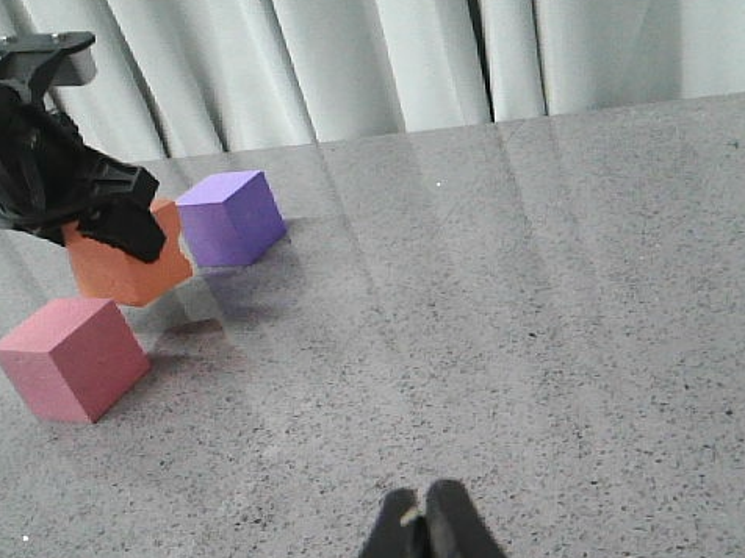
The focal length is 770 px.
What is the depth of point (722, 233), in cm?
48.8
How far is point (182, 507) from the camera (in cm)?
40.7
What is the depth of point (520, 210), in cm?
59.3
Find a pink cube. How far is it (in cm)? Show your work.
Location: (72, 358)
Edge pixels: (22, 397), (126, 323)
Size in pixels = √((126 − 22)² + (397 − 323)²) = 128 px
True size ≈ 8.2 cm
Distance from the camera = focal length × true size / size in pixels = 770 × 8.2 / 128 = 49.3 cm
